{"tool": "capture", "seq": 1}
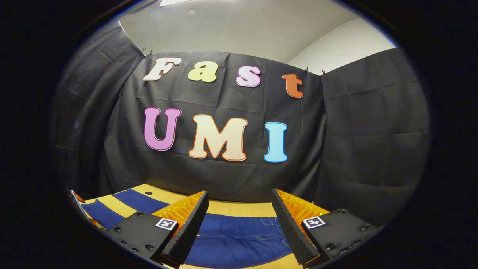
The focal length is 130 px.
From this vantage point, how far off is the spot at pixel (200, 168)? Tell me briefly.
Maybe 71.4 cm.

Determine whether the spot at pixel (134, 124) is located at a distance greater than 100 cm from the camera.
No.

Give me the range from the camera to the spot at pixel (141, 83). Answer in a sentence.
I'd say 67.3 cm.

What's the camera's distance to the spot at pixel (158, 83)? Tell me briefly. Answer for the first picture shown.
71.0 cm, roughly.

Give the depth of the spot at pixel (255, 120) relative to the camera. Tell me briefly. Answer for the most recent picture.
Somewhere near 79.2 cm.

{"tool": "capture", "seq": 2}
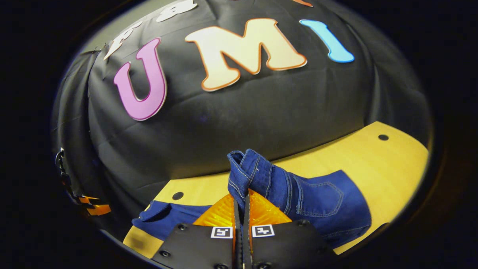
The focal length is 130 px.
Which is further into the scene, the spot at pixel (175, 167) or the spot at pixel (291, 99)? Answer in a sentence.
It's the spot at pixel (175, 167).

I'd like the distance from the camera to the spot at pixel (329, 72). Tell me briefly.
About 41.2 cm.

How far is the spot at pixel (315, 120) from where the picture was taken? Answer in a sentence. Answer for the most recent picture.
It's 52.3 cm away.

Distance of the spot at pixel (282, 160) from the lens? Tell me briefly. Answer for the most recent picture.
Maybe 59.1 cm.

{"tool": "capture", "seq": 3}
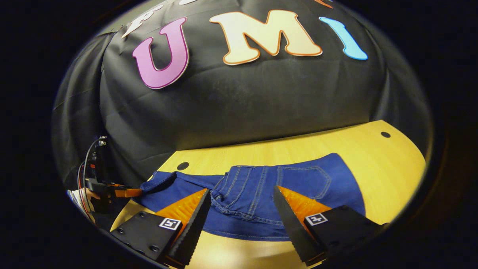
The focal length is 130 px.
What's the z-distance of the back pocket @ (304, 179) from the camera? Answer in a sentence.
The back pocket @ (304, 179) sits about 26.9 cm away.

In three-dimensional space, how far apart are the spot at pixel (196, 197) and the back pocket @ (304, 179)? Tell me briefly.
Just about 26.5 cm.

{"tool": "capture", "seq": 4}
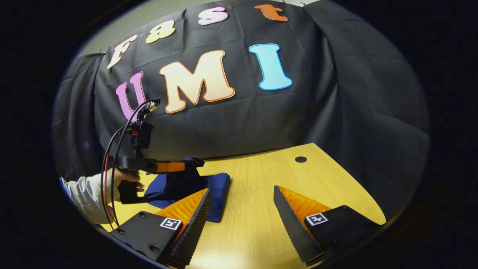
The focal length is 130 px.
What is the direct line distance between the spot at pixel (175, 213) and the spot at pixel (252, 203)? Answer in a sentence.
I get 31.8 cm.

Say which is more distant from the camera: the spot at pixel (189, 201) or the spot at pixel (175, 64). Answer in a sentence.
The spot at pixel (175, 64) is more distant.

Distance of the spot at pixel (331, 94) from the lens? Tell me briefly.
Roughly 49.2 cm.

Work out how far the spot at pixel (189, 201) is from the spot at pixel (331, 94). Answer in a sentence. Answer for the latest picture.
I'd say 72.1 cm.

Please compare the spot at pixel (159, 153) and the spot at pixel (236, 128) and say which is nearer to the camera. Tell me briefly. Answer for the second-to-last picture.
The spot at pixel (236, 128), I think.

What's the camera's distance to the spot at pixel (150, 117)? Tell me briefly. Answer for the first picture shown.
67.7 cm.

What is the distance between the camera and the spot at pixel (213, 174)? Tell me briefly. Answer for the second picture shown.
Somewhere near 64.7 cm.

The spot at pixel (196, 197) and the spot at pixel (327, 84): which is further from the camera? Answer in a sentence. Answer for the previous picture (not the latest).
The spot at pixel (327, 84) is the farther one.

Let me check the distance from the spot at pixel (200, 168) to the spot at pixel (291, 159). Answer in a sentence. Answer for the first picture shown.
It comes to 59.6 cm.

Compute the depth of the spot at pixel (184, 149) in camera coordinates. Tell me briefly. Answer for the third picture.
Around 64.1 cm.

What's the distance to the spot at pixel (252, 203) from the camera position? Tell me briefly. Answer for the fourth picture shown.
33.6 cm or so.

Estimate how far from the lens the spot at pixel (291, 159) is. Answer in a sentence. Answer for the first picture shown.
The spot at pixel (291, 159) sits about 80.0 cm away.

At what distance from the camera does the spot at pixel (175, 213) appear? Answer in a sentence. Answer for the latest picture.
I'd estimate 8.0 cm.

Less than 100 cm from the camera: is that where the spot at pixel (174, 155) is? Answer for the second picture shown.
Yes.

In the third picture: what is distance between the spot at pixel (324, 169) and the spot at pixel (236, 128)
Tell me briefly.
approx 35.7 cm

